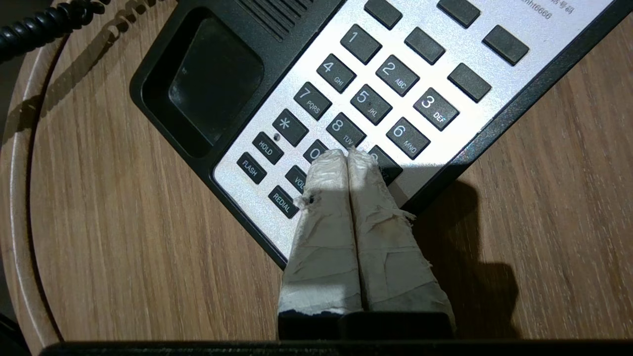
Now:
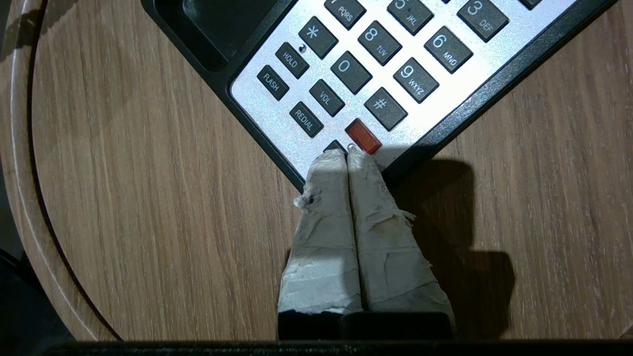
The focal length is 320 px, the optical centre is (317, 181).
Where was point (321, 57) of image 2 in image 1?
[294, 145]
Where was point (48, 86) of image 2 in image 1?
[46, 165]
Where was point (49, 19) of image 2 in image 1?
[48, 103]
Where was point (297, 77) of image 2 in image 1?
[274, 163]
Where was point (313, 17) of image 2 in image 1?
[285, 109]
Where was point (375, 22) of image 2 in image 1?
[340, 113]
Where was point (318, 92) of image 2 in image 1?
[293, 177]
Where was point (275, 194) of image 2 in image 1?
[262, 264]
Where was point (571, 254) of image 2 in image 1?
[549, 314]
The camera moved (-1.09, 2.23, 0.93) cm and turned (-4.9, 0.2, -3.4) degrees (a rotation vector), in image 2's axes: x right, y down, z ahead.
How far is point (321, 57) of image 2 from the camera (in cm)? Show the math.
In image 1: (294, 145)
Lens distortion: small
Without the rotation = (294, 145) rotated by (4.9, -0.2, 3.4) degrees = (296, 116)
Shift in y = 116 − 57 = 59 px
Pixels from centre = 116 − 181 = -65 px
Depth = (focal length × move down − pixels from centre × move ahead) ÷ shift = (320 × 2.23 − (-65) × 0.93) ÷ 59 = (713.6 − (-60.45)) ÷ 59 = 774.05 ÷ 59 = 13.1 cm
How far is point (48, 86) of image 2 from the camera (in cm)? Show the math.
In image 1: (46, 165)
Lens distortion: small
Without the rotation = (46, 165) rotated by (4.9, -0.2, 3.4) degrees = (44, 121)
Shift in y = 121 − 86 = 35 px
Pixels from centre = 121 − 181 = -60 px
Depth = (focal length × move down − pixels from centre × move ahead) ÷ shift = (320 × 2.23 − (-60) × 0.93) ÷ 35 = (713.6 − (-55.8)) ÷ 35 = 769.4 ÷ 35 = 22.0 cm
